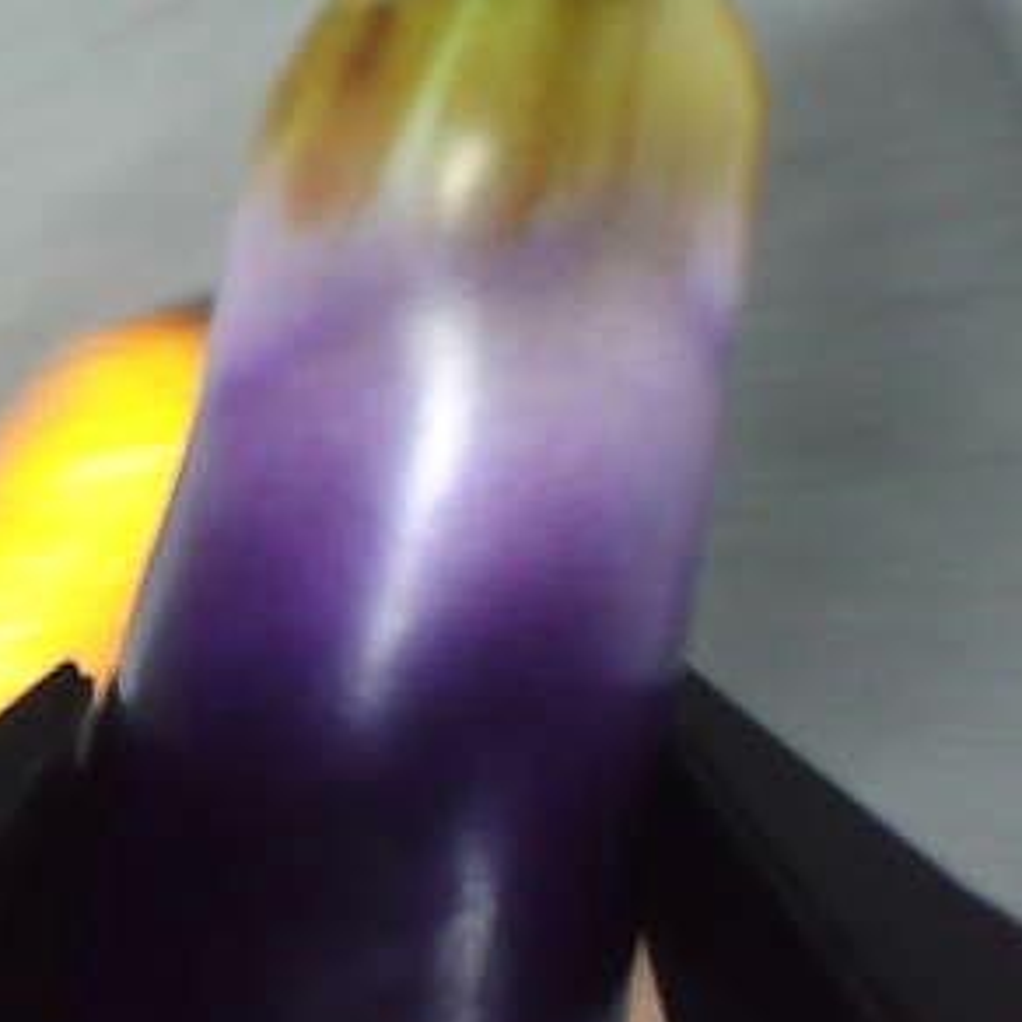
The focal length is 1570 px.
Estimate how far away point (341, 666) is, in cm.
9.0
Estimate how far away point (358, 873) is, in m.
0.089
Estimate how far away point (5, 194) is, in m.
0.316
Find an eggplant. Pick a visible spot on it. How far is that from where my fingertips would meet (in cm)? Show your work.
Where the fingertips would meet: pixel (362, 706), depth ≈ 12.3 cm
Eggplant: pixel (428, 547), depth ≈ 9.0 cm
Ahead = object depth - fingertip depth = 9.0 - 12.3 = -3.3 cm
Right of the fingertips ≈ 0.4 cm
Down from the fingertips ≈ -1.7 cm
Total distance = sqrt(ahead^2 + right^2 + down^2) = sqrt((-3.3)^2 + 0.4^2 + (-1.7)^2) = 3.7 cm
